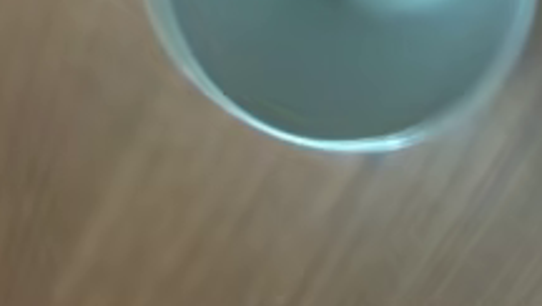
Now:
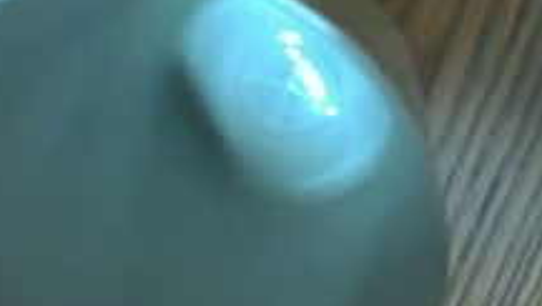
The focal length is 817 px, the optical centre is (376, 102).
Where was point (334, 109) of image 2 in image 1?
out of view
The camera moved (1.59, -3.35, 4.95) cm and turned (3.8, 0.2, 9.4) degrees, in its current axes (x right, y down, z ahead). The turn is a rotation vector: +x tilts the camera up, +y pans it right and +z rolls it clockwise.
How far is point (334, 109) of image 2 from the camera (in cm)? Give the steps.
Match in image 1: out of view, so can't triangulate
Depth by eye ~ 17.7 cm
